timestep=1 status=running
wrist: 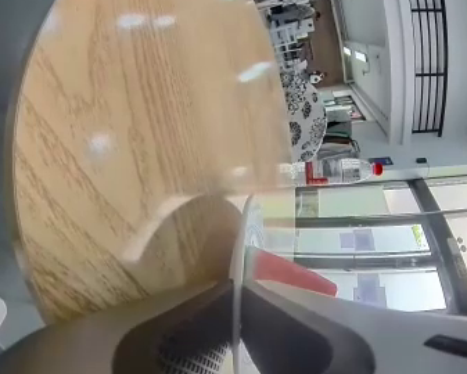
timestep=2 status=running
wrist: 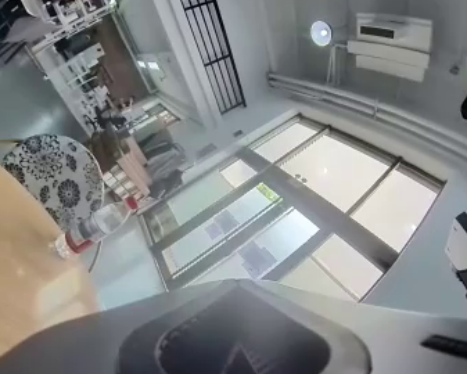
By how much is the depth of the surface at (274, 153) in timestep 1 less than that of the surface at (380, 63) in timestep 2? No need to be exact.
2519 mm
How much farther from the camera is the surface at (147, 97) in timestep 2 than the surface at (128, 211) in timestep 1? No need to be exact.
5435 mm
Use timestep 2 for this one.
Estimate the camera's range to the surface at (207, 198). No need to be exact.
3570 mm
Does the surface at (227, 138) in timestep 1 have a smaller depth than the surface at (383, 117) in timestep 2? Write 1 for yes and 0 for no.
1
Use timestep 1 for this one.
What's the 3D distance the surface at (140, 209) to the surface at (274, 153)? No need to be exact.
275 mm
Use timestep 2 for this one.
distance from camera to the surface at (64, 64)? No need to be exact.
3742 mm
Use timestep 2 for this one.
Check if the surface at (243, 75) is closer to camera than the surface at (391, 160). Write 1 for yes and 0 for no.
0
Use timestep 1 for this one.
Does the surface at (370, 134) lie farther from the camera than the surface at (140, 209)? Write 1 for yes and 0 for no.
1
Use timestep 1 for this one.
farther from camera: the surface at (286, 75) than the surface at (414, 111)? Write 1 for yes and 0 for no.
0
